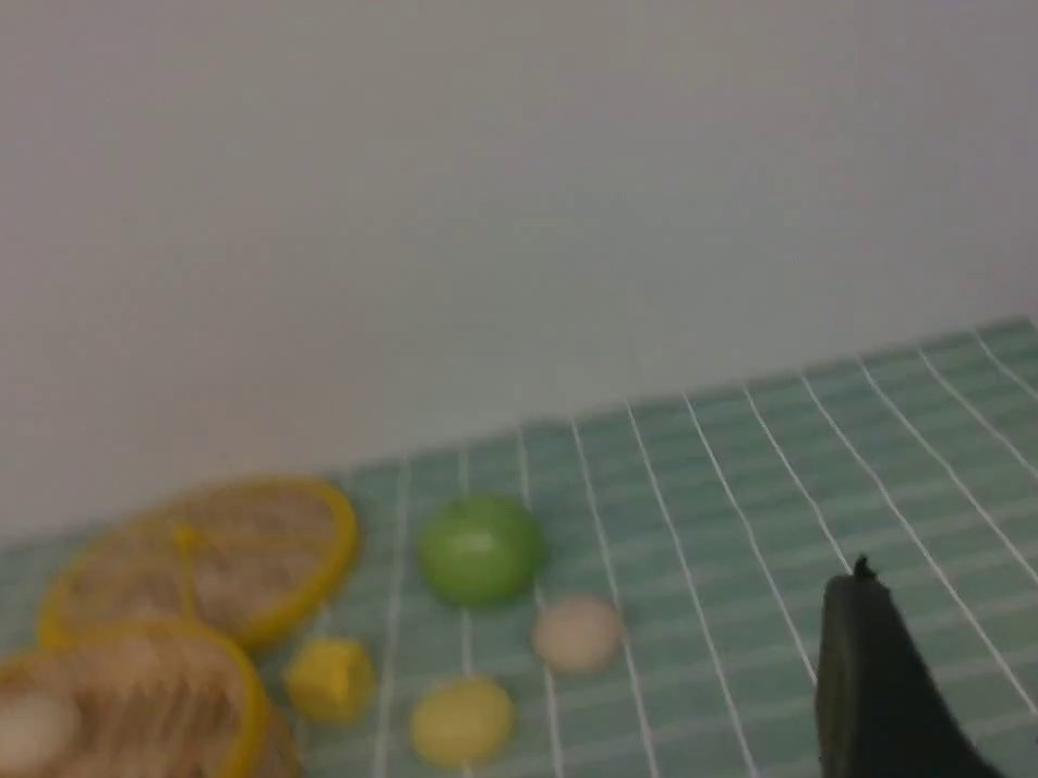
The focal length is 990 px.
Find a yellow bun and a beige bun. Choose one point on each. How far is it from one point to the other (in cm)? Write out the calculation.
Yellow bun: at (461, 719), depth ≈ 53.6 cm
Beige bun: at (575, 632), depth ≈ 58.2 cm
Difference across the image ≈ 7.1 cm
Depth difference = 58.2 - 53.6 = 4.6 cm
Total distance = √(difference across the image² + depth difference²) = √(7.1² + 4.6²) = 8.5 cm
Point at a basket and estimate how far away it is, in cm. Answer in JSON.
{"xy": [219, 666], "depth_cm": 57.6}
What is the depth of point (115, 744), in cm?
56.8
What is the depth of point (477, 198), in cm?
72.3
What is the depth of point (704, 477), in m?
0.77
